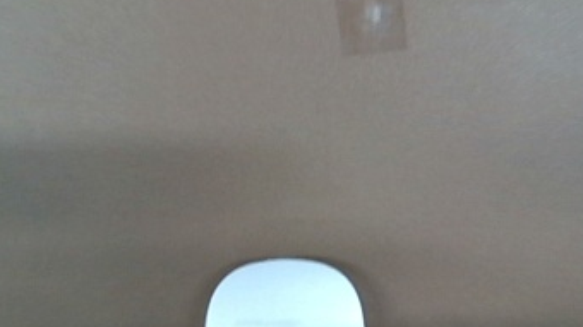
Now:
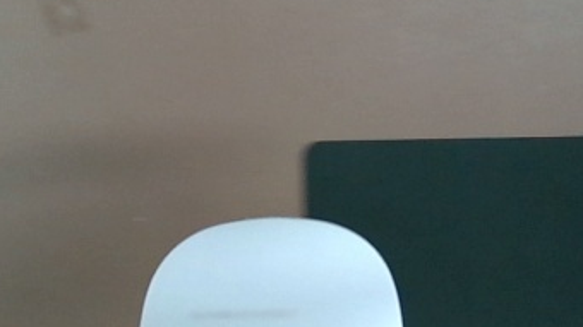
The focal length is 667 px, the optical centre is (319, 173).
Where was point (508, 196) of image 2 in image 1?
out of view
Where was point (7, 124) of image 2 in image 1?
[242, 188]
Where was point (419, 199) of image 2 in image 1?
out of view
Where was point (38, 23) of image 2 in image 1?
[324, 27]
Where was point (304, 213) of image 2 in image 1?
out of view
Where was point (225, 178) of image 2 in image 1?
out of view
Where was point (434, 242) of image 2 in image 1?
out of view
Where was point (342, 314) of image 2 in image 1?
out of view
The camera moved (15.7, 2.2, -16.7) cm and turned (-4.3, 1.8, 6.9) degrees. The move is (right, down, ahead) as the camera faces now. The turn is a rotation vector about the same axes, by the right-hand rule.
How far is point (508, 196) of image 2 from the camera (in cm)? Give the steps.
In image 1: out of view, so can't triangulate
Depth ≈ 43.2 cm
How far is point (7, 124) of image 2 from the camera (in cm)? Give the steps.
In image 1: (242, 188)
Lens distortion: small
With the camera's turn undone = (242, 188) rotated by (4.3, -1.8, -6.9) degrees = (220, 148)
Parallax in x = 220 - 7 = 213 px
Pixels from centre = 220 - 319 = -99 px
Depth = (focal length · move right - pixels from centre · move ahead) / parallax = (667 · 15.7 - (-99) · (-16.7)) / 213 = (10471.9 - 1653.3) / 213 = 8818.6 / 213 = 41.4 cm
